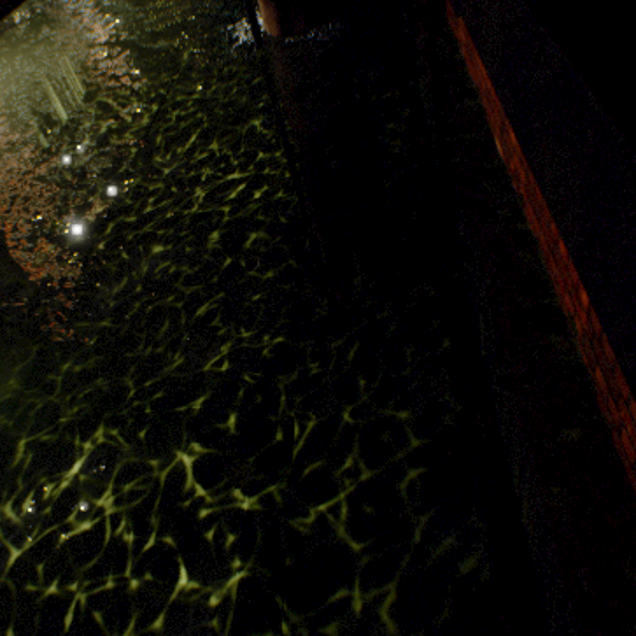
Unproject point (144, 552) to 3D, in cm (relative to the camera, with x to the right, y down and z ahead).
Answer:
(-226, 304, 689)

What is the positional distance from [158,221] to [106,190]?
8.57 ft

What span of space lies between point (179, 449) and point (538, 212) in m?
6.13

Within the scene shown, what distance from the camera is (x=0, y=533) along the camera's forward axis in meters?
7.36

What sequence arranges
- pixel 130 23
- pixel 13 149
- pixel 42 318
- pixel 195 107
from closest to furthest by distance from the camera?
pixel 42 318, pixel 13 149, pixel 195 107, pixel 130 23

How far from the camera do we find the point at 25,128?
14.0 metres

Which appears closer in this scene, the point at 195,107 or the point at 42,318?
the point at 42,318

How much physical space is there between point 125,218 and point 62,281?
2423 millimetres

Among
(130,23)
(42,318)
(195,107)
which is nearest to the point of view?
(42,318)

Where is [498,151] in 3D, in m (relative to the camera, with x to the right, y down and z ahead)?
(1.19, -1.13, 4.11)

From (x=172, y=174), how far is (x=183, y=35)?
359 inches

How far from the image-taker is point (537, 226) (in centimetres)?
327

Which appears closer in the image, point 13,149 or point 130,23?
point 13,149

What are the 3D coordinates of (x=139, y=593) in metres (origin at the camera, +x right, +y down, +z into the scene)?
(-2.21, 3.38, 6.53)

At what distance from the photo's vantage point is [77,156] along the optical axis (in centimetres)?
1504

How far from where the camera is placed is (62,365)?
31.6 feet

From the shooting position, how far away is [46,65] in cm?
1534

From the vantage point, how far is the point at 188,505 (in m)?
7.27

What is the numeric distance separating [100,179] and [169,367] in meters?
7.60

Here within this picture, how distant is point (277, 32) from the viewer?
22.3 feet

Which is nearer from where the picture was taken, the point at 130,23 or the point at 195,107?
the point at 195,107

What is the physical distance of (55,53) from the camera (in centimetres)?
1588

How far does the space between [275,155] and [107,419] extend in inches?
312
